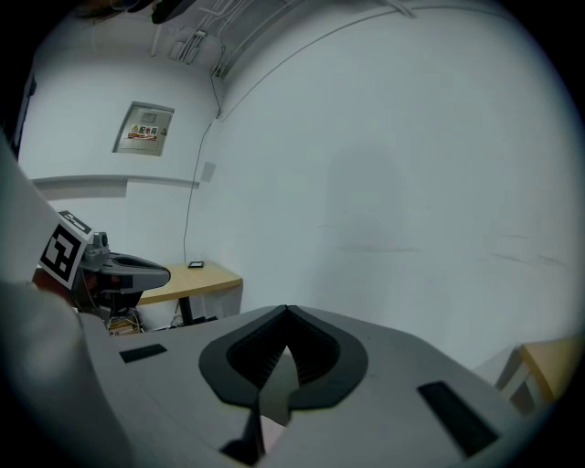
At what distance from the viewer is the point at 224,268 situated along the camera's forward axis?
0.963 meters

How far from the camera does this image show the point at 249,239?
732 mm

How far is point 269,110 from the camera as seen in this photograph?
1.976ft

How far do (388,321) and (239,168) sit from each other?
40.65 inches

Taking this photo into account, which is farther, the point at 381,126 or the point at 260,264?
the point at 260,264

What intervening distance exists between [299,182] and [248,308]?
2.481 ft

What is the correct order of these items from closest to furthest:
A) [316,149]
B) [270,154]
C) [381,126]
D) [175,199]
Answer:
1. [381,126]
2. [316,149]
3. [270,154]
4. [175,199]

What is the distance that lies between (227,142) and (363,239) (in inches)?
47.31

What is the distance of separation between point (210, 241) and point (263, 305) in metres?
0.763

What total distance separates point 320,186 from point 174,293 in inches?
30.37

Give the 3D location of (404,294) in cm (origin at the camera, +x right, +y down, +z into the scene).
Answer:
(30.2, 15.4, 28.9)

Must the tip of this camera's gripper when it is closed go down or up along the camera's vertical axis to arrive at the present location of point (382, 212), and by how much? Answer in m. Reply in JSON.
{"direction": "up", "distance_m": 0.118}

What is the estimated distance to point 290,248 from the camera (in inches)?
21.51

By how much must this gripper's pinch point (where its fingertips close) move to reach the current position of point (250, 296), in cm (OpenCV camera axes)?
(-22.1, 29.4, 63.9)

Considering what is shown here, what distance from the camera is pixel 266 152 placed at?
2.044 feet

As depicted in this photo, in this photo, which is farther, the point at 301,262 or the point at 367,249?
the point at 301,262

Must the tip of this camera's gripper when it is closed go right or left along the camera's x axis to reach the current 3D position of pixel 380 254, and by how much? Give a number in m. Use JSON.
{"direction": "right", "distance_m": 0.252}

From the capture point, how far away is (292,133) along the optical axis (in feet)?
1.673

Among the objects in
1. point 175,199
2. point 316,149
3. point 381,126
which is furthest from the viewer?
point 175,199

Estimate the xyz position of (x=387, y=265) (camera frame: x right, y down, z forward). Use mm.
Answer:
(260, 78, 323)

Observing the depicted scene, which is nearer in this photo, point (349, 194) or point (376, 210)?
point (376, 210)

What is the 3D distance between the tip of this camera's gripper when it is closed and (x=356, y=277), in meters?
0.346

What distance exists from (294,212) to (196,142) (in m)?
1.304

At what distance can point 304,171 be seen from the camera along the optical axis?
486 mm

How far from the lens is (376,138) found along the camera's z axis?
1.030ft

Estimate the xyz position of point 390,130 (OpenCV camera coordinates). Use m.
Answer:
(0.285, -0.302, 0.282)

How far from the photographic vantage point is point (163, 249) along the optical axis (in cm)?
92.2
